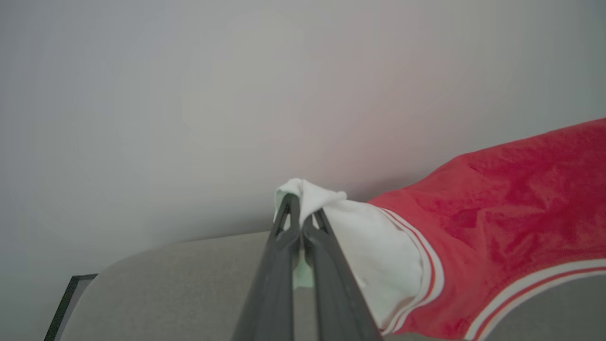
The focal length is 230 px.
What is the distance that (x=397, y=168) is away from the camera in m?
0.402

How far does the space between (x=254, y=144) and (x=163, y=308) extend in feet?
0.795

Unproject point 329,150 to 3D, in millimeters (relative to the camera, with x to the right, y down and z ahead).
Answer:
(42, -21, 356)

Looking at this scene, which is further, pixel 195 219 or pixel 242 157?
pixel 195 219

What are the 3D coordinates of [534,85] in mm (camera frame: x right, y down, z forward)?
(345, -117, 326)

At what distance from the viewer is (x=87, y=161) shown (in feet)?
1.067

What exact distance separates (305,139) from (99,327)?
1.205ft

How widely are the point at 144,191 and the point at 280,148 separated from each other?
23.8cm

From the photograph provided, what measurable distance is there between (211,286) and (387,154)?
0.321m

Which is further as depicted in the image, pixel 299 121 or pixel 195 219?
pixel 195 219

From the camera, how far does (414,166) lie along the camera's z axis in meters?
0.402

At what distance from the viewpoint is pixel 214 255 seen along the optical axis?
33.7cm

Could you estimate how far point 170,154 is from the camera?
0.329 m

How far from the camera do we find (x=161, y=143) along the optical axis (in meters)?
0.319

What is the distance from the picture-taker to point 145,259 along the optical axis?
0.350 m

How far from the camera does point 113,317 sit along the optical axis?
0.289 meters

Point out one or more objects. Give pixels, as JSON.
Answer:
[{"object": "pale wall", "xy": [189, 95]}, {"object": "garment", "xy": [497, 204]}]
